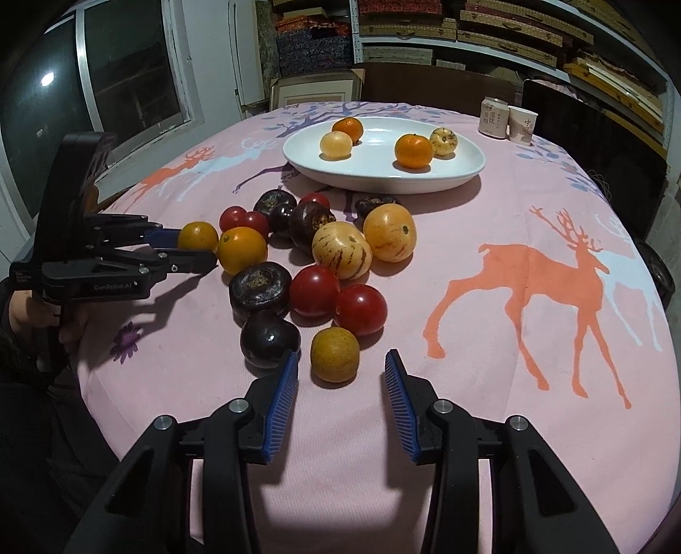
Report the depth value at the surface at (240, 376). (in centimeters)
13.7
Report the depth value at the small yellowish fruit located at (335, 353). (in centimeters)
12.3
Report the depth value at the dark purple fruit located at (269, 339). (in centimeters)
12.8
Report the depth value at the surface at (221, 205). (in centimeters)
27.1
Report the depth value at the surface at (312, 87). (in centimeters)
123.7
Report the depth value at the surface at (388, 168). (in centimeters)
28.8
